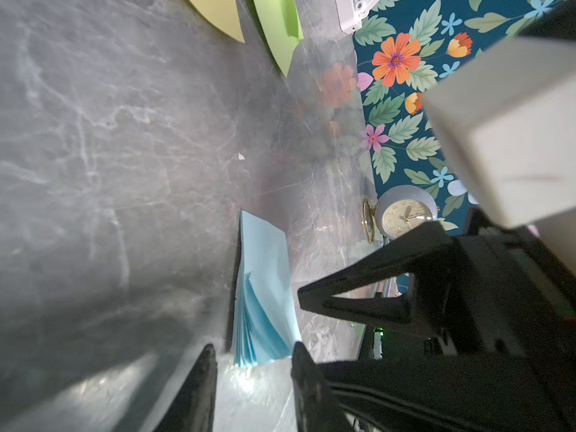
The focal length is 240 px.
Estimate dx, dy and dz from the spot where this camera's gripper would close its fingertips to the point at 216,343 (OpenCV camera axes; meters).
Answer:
(-0.022, 0.006, 0.017)

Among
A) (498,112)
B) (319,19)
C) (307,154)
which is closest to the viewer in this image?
(498,112)

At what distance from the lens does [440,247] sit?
0.117 m

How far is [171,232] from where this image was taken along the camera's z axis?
95mm

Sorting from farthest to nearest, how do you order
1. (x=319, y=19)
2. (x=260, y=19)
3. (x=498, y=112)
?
(x=319, y=19) → (x=260, y=19) → (x=498, y=112)

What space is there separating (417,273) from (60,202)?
0.147m

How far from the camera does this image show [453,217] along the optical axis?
57.3cm

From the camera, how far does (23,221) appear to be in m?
0.056

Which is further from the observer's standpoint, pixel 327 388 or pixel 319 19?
pixel 319 19

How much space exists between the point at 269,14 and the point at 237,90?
0.086 metres

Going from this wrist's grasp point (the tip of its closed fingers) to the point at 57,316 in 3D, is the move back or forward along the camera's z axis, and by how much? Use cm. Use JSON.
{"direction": "back", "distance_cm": 3.4}

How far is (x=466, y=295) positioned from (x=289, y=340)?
0.305 ft

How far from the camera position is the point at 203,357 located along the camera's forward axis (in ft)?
0.249

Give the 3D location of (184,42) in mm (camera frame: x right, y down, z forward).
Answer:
(-51, -79, 112)

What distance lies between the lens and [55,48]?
0.066 m

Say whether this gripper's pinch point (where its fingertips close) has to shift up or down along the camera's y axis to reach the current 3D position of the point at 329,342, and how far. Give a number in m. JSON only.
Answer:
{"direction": "down", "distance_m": 0.062}

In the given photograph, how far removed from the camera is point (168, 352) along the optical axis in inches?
3.49

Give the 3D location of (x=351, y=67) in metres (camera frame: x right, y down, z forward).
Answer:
(0.113, -0.255, 0.463)

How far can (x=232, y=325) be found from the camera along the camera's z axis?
0.121m

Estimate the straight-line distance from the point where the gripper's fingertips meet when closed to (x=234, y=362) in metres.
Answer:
0.035

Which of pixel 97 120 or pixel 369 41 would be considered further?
pixel 369 41

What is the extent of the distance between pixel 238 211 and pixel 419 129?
0.542 metres

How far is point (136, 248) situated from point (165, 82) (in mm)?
69

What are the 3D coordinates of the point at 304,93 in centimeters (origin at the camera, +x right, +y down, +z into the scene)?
(1.5, -11.4, 24.5)

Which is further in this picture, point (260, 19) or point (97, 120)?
point (260, 19)

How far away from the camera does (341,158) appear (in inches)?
13.32

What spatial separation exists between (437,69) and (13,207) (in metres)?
0.638
